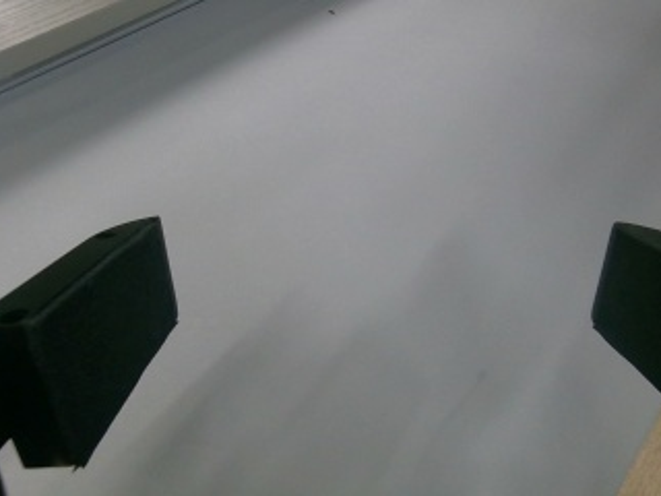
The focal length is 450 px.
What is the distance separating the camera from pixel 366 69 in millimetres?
194

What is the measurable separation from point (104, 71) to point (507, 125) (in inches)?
6.48

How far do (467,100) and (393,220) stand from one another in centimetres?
7.3

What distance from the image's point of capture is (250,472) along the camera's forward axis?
0.112m

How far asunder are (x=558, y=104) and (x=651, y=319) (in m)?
0.143

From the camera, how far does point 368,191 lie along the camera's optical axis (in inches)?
6.31

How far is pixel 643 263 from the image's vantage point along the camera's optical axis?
79 mm

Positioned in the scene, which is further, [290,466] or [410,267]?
[410,267]

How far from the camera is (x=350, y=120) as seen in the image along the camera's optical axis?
17.8cm

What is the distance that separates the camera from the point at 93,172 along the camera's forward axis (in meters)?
0.157

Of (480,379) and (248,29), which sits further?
(248,29)

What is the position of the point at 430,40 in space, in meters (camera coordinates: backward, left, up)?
(-0.207, -0.047, 0.097)

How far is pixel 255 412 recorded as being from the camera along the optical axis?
0.120 meters

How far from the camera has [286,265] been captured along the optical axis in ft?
0.470

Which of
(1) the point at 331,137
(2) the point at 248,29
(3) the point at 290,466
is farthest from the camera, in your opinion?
(2) the point at 248,29

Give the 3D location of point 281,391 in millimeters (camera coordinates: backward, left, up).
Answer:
(-123, 13, -39)

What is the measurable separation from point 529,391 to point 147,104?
6.59 inches
